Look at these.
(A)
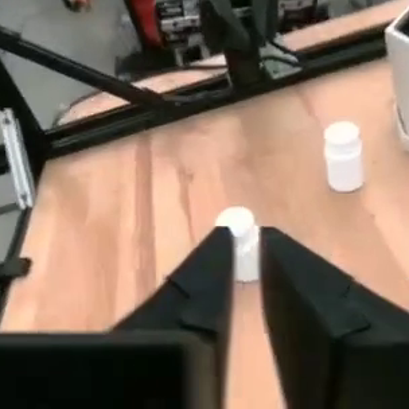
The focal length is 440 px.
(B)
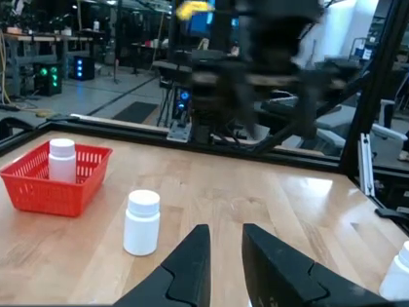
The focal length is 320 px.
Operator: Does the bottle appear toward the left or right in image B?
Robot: left
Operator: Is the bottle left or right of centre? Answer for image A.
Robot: right
